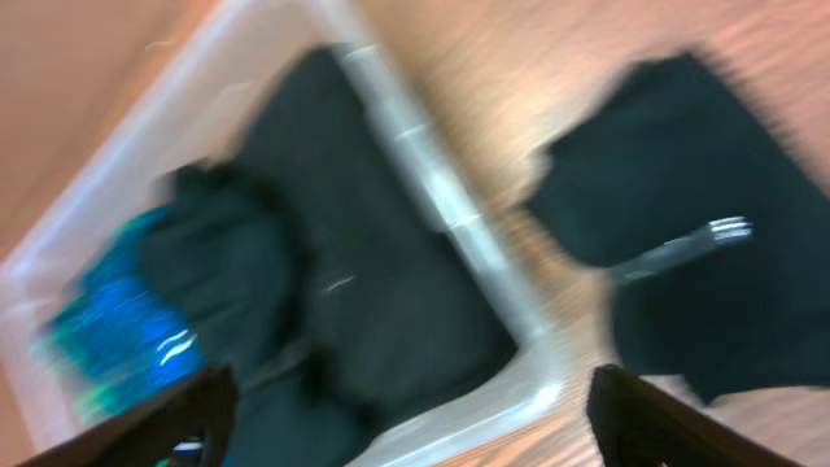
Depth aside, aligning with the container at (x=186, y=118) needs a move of 16.1 centimeters left and 2.1 centimeters up.
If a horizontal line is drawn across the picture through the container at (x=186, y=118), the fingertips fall below it.
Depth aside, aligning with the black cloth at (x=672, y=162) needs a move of 15.9 centimeters right and 0.3 centimeters up.
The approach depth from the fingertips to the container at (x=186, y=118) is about 22.9 centimeters.
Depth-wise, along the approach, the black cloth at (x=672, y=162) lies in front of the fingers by 18.0 centimeters.
